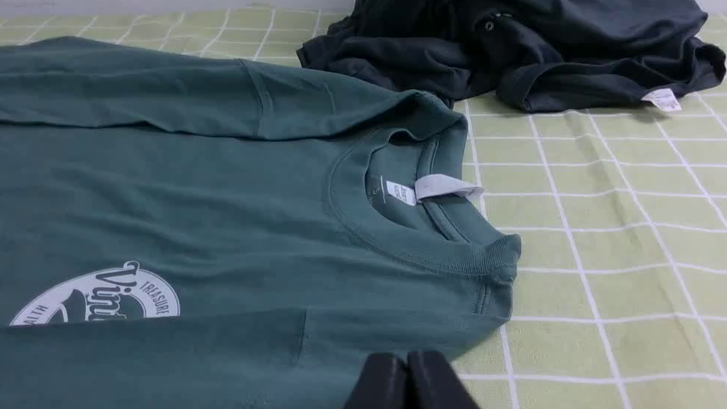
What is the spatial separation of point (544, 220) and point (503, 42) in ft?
0.632

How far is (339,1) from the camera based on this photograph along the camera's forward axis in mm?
752

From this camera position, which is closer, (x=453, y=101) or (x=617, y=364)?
(x=617, y=364)

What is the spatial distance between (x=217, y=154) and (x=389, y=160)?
119 mm

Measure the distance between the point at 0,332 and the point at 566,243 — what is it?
0.302 meters

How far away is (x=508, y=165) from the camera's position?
0.463m

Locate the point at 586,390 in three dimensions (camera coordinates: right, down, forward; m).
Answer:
(0.099, 0.083, 0.295)

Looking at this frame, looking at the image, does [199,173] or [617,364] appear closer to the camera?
[617,364]

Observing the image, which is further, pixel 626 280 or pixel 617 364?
pixel 626 280

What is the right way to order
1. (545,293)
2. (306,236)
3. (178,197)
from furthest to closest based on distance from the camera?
1. (178,197)
2. (306,236)
3. (545,293)

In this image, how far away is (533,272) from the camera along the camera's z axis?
1.192ft

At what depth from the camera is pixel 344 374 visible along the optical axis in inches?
11.89

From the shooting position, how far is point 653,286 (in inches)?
13.87

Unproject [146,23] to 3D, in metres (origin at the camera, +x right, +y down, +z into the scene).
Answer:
(-0.228, -0.190, 0.726)

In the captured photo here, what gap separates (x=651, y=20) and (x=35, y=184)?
486 mm

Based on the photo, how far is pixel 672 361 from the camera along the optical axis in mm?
308

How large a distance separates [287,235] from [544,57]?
0.267m

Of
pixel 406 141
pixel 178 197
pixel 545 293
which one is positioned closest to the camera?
pixel 545 293

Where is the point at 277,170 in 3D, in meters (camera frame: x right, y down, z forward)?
(-0.057, -0.023, 0.448)

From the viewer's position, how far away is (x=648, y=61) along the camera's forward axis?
55.5 cm

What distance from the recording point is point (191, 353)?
0.320 m

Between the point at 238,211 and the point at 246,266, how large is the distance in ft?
0.182

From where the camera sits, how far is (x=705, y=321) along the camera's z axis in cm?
32.9
